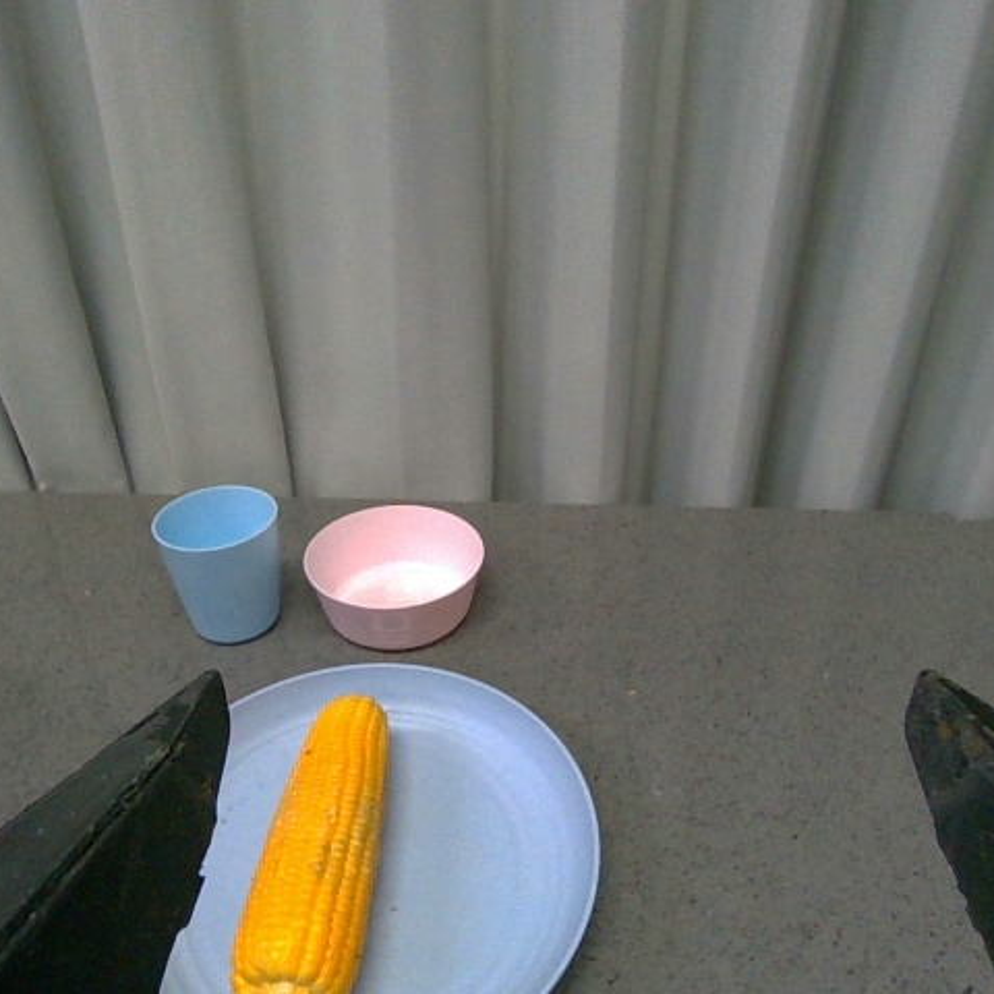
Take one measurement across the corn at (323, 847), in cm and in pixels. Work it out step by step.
Physical size ≈ 5.0 cm
Endpoints: (268, 838), (380, 857)
Size in pixels = √((380 − 268)² + (857 − 838)²) = 114 px
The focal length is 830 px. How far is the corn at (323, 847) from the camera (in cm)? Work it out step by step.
Depth = focal length × physical size ÷ size in pixels = 830 × 5.0 ÷ 114 = 36.4 cm
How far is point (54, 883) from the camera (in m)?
0.066
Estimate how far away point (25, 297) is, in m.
0.609
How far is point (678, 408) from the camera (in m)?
0.690
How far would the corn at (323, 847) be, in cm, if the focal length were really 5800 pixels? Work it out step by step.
Depth = focal length × physical size ÷ size in pixels = 5800 × 5.0 ÷ 114 = 254.4 cm
